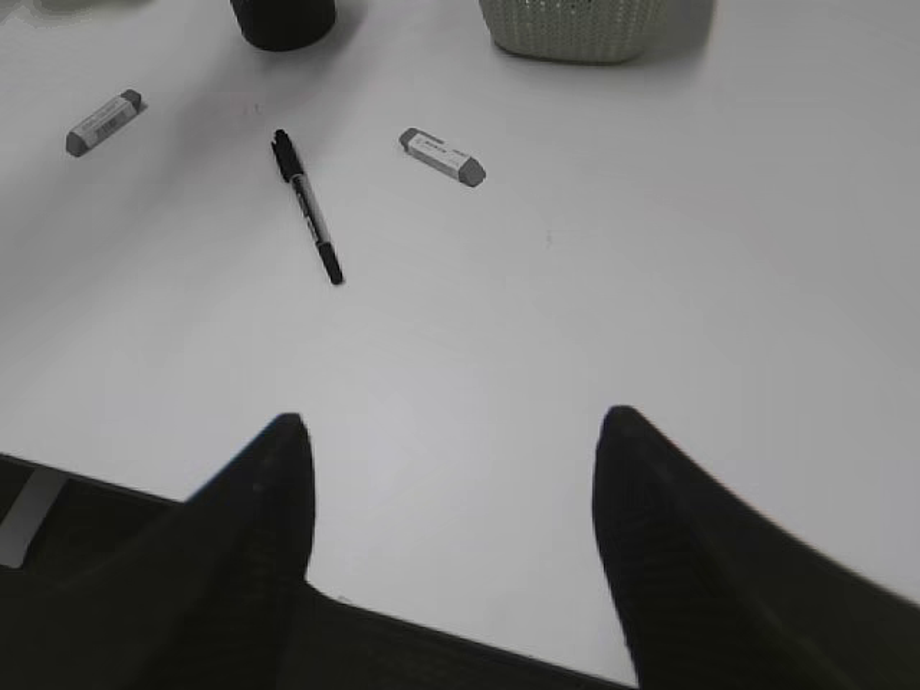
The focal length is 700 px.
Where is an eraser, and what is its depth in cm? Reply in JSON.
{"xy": [420, 144], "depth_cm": 47.5}
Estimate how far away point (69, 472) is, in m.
0.377
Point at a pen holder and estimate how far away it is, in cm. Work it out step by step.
Position in the image: (276, 25)
Edge pixels: (240, 25), (331, 25)
Size in the image = 331 - 240 = 91 px
Real size ≈ 6.9 cm
Depth = focal length · real size / size in the image = 700 · 6.9 / 91 = 53.1 cm
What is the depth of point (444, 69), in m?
0.528
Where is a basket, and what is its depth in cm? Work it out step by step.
Position in the image: (608, 32)
Edge pixels: (492, 31), (654, 31)
Size in the image = 654 - 492 = 162 px
Real size ≈ 11.4 cm
Depth = focal length · real size / size in the image = 700 · 11.4 / 162 = 49.3 cm
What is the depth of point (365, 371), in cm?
39.4
